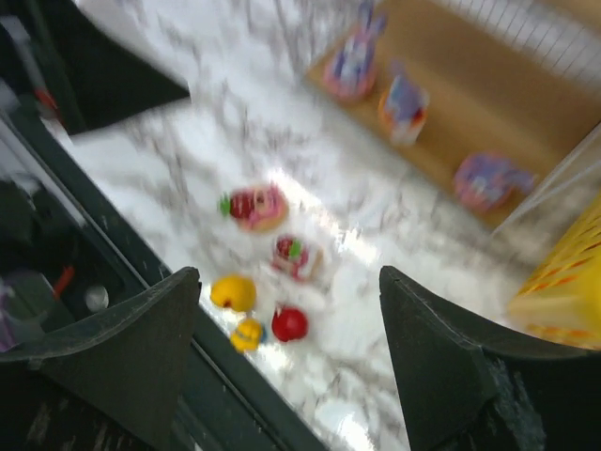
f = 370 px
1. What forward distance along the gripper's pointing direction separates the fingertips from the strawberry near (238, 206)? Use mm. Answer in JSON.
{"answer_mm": 185}
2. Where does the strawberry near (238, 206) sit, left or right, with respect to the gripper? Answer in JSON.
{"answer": "left"}
